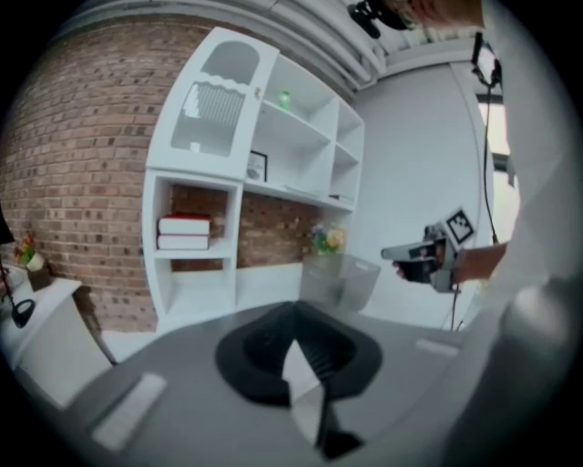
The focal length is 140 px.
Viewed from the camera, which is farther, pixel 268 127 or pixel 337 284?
pixel 268 127

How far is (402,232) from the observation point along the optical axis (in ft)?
2.946

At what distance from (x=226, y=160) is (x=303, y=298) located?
0.621 meters

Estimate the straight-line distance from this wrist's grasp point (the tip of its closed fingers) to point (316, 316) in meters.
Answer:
0.030

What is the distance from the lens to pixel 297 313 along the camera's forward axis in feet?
0.328

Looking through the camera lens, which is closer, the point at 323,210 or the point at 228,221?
the point at 228,221

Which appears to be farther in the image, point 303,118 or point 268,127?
point 303,118

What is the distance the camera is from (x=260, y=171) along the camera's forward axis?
648 millimetres

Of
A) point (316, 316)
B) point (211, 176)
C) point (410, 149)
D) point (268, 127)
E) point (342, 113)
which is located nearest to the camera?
point (316, 316)

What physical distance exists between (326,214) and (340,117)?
27.77 inches

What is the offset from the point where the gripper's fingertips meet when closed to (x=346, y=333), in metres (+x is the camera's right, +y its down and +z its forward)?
(0.018, -0.005, -0.054)

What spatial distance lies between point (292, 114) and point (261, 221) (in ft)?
1.903

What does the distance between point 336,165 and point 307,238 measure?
592mm

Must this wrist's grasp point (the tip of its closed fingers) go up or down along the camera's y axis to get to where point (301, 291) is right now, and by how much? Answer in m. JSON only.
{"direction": "down", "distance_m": 0.212}

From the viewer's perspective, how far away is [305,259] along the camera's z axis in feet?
1.973

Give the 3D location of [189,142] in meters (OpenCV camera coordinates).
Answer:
(-0.304, -0.268, 0.300)

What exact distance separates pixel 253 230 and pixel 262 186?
1.256ft

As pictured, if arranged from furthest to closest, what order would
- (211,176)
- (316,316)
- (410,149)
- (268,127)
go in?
(410,149)
(268,127)
(211,176)
(316,316)

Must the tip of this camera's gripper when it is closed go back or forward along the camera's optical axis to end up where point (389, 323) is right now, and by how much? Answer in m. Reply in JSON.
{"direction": "back", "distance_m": 0.051}

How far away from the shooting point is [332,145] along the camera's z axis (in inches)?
24.43

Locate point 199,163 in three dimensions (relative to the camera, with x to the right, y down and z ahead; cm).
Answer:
(-27.0, -20.3, 32.5)

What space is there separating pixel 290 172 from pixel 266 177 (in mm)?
180

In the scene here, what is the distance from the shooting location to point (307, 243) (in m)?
1.073

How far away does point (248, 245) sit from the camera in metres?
0.801

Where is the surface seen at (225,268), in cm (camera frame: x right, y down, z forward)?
(-30.6, 15.6, 57.5)

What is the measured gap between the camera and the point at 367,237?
3.712 feet

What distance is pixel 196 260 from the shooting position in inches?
25.39
